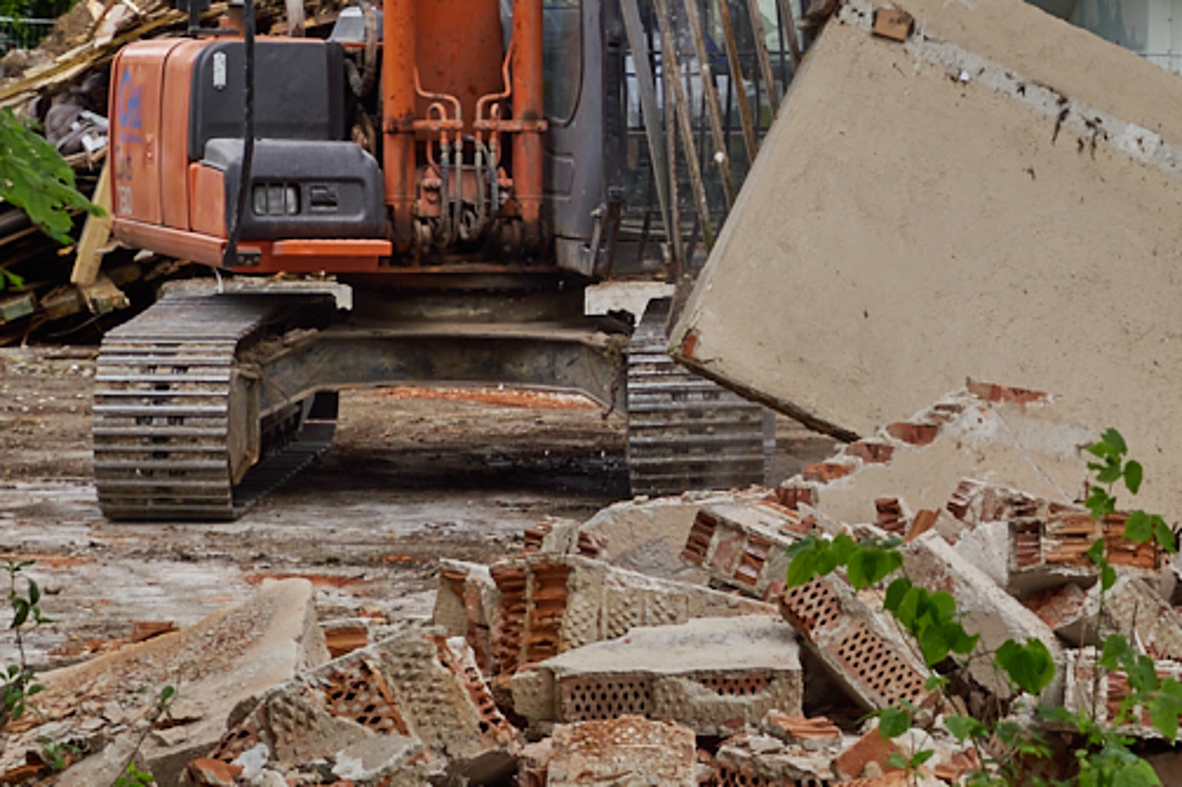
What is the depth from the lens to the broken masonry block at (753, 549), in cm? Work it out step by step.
Edge pixels: (697, 506), (805, 535)
Physical size across the line of sight: about 28.1 cm
Size in the image = sqrt((805 - 697)^2 + (535 - 506)^2) = 112 px
Focal length: about 2400 px
Depth = focal length * physical size / size in the image = 2400 * 28.1 / 112 = 602.1 cm
